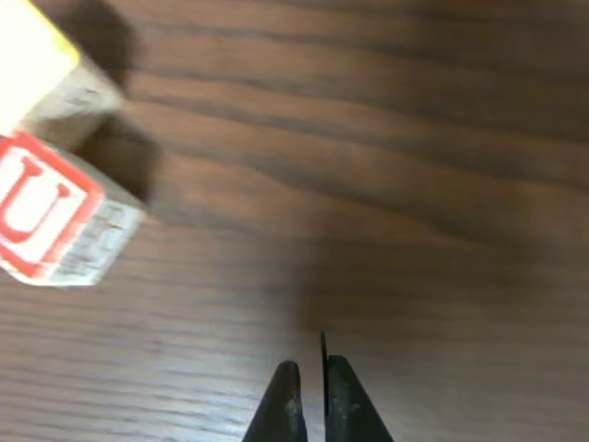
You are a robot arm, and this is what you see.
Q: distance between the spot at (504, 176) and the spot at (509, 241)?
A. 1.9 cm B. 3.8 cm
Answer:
A
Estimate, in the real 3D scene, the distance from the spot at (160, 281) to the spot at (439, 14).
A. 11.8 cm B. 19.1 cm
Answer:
A
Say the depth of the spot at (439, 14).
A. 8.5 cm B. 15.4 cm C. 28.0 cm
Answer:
B
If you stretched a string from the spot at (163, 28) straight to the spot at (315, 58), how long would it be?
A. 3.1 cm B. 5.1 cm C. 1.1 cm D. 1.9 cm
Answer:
B
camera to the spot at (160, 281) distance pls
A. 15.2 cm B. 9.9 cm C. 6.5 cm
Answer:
A
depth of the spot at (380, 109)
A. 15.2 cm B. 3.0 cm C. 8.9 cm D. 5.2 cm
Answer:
A
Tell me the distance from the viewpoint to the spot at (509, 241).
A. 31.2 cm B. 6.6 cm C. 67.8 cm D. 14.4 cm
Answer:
D
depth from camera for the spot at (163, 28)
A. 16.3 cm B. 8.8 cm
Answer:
A
